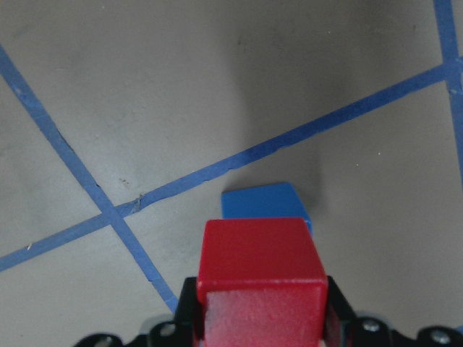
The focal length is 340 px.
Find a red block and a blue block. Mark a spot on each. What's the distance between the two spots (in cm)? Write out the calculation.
Red block: pixel (262, 285), depth ≈ 13.4 cm
Blue block: pixel (272, 200), depth ≈ 21.0 cm
Difference across the image ≈ 3.0 cm
Depth difference = 21.0 - 13.4 = 7.6 cm
Distance = sqrt(difference across the image^2 + depth difference^2) = sqrt(3.0^2 + 7.6^2) = 8.2 cm
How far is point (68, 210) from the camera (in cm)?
22.5
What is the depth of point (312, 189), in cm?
23.1
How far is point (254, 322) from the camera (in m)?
0.138
